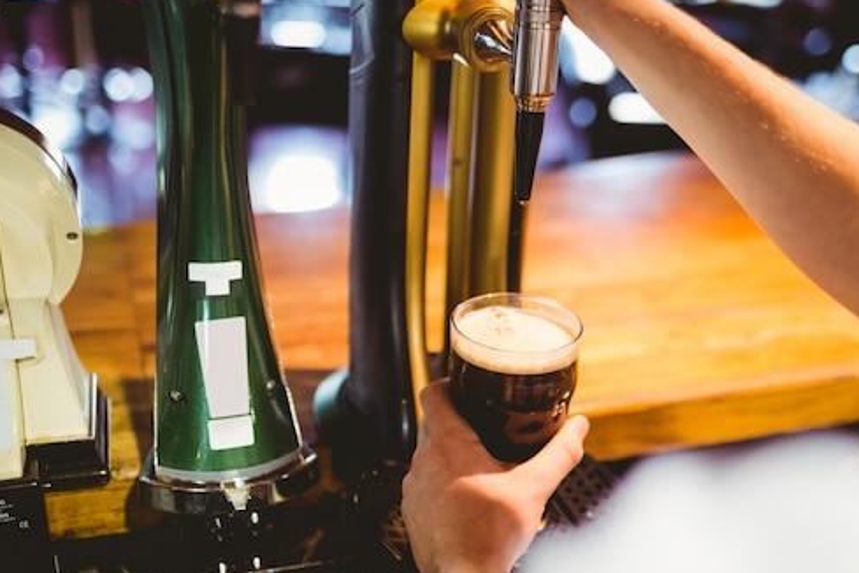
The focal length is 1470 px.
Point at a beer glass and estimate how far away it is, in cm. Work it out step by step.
Position in the image: (513, 369)
Endpoints: (512, 294), (515, 461)
Span in pixels = √((515 - 512)² + (461 - 294)²) = 167 px
Real span ≈ 10.5 cm
Depth = focal length · real span / span in pixels = 1470 · 10.5 / 167 = 92.4 cm
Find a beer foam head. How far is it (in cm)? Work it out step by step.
Position in the image: (515, 340)
Endpoints: (452, 334), (578, 345)
Span in pixels = √((578 - 452)² + (345 - 334)²) = 126 px
Real span ≈ 8.1 cm
Depth = focal length · real span / span in pixels = 1470 · 8.1 / 126 = 94.5 cm
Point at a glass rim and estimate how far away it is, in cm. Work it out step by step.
Position in the image: (520, 301)
Endpoints: (450, 315), (582, 326)
Span in pixels = √((582 - 450)² + (326 - 315)²) = 132 px
Real span ≈ 8.7 cm
Depth = focal length · real span / span in pixels = 1470 · 8.7 / 132 = 96.9 cm
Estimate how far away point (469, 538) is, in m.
0.864
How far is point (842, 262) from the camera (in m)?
0.889
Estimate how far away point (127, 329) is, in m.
1.267
